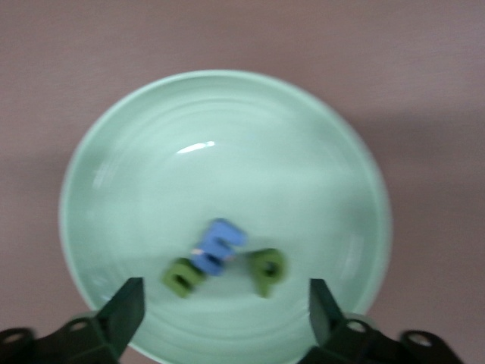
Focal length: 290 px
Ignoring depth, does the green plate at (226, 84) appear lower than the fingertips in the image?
No.
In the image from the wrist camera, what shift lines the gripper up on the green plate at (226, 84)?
0.0 inches right and 4.7 inches up.
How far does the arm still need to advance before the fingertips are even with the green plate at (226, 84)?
Around 0.5 inches forward.
